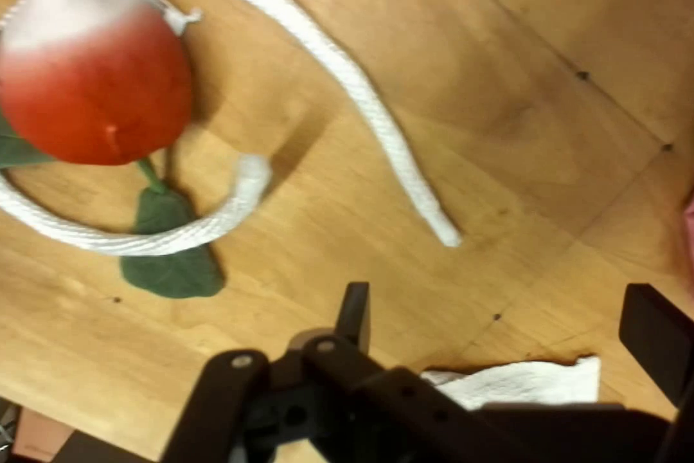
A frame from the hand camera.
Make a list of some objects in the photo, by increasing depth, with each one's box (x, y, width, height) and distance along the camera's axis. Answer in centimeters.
- white rope: [246, 0, 215, 247], 25.2 cm
- white cloth: [420, 357, 181, 53], 35.4 cm

